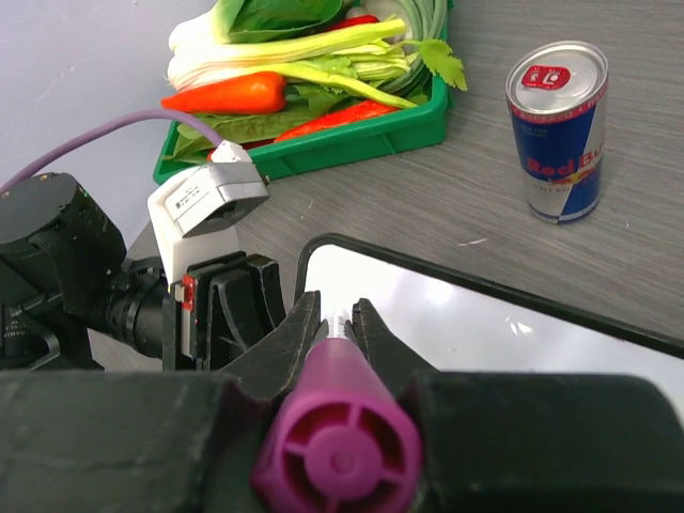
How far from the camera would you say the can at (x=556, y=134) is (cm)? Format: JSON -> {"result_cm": 23}
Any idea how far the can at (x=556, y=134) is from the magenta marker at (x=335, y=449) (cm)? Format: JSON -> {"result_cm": 24}
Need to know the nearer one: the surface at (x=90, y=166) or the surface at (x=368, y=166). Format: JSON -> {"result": "surface at (x=368, y=166)"}
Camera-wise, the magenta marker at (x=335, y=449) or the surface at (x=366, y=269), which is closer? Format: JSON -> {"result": "magenta marker at (x=335, y=449)"}
